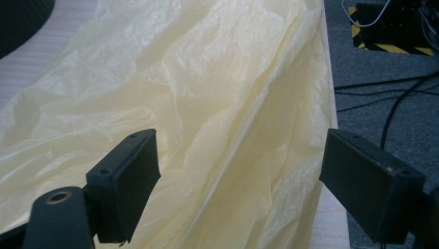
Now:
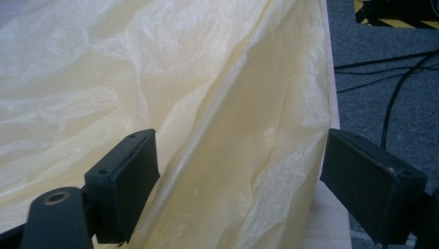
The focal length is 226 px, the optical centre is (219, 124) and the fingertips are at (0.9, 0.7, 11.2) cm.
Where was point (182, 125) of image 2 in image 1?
[210, 140]
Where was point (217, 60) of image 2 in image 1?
[238, 87]
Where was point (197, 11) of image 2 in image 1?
[220, 45]
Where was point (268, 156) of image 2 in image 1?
[282, 168]
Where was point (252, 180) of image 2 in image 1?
[271, 186]
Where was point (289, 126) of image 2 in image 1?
[298, 144]
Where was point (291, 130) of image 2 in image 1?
[300, 147]
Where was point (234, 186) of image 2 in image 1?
[257, 191]
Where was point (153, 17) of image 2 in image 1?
[185, 49]
